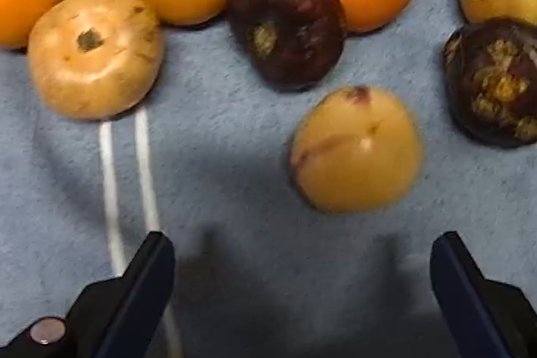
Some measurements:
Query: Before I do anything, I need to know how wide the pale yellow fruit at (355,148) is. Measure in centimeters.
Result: 4.1 cm
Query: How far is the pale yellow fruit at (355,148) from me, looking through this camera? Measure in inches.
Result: 5.3 in
